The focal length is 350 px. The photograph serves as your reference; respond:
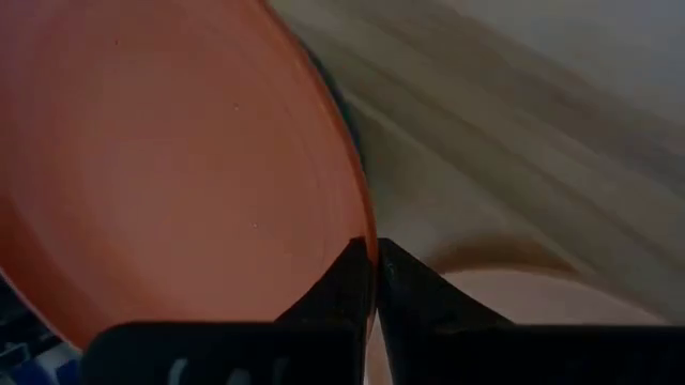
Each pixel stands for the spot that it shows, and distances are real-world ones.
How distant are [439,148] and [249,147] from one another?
0.134 m

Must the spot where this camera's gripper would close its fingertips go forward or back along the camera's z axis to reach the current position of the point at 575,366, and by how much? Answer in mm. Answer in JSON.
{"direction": "back", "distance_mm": 73}

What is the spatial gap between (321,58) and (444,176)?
0.387 ft

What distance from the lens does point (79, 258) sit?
0.538ft

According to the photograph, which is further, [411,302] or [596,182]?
[596,182]

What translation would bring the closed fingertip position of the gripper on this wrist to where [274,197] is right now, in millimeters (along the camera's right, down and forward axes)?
(-35, -18, 12)

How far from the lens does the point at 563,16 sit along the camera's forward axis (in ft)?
0.540

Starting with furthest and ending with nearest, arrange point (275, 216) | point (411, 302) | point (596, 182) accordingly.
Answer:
1. point (596, 182)
2. point (275, 216)
3. point (411, 302)

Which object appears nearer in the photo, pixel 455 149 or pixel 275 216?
pixel 275 216

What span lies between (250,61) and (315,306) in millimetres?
79

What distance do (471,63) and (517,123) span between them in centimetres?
4.2

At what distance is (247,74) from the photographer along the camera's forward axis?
0.109 metres

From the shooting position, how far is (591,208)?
185 mm

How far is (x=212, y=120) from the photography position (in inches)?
4.78

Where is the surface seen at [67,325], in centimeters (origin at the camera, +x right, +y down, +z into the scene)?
(-13.1, 6.1, 16.2)

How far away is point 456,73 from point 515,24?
37 mm

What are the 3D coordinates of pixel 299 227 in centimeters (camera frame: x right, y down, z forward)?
(-1.6, 1.1, 12.2)

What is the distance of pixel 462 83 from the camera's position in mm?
197

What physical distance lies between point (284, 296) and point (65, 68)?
0.123 metres

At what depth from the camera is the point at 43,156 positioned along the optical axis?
15.2 centimetres

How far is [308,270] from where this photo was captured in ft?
0.408

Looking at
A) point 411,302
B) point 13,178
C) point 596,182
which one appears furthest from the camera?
point 596,182

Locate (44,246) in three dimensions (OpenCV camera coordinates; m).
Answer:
(-0.144, 0.024, 0.164)

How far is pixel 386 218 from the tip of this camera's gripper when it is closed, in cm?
9.9

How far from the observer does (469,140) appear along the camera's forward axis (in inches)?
8.10

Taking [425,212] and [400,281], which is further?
[425,212]

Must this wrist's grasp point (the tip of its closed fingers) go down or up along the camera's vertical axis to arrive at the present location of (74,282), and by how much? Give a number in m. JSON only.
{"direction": "down", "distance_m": 0.023}
